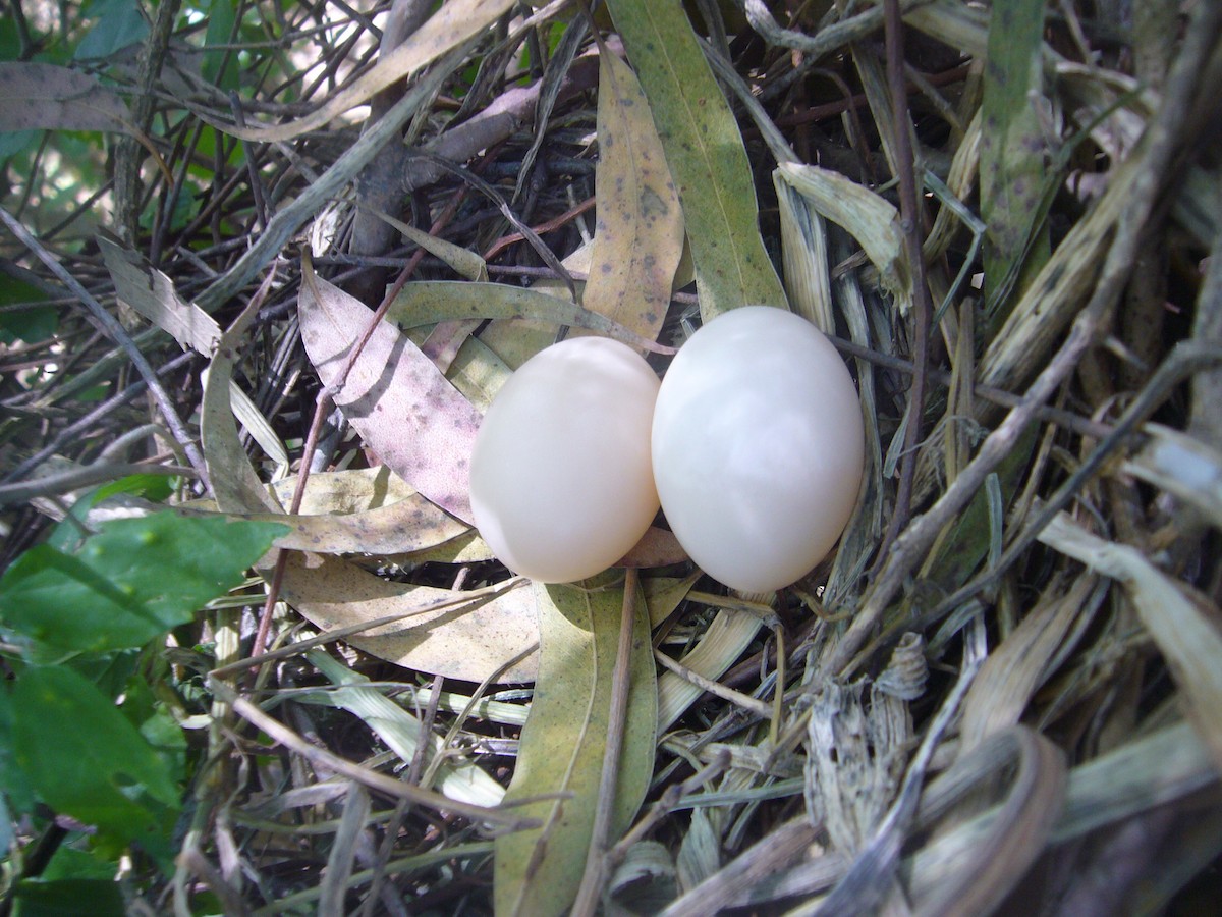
The distance from the camera to the curled dry leaf near 392,393 minus the distance to the white egg near 758,447 comes out to 2.6 centimetres.
The yellow-green leaf near 630,208 lies at roughly 13.4 centimetres from the camera.
Along the camera's viewing axis, the surface at 614,264 is 13.3 centimetres out.
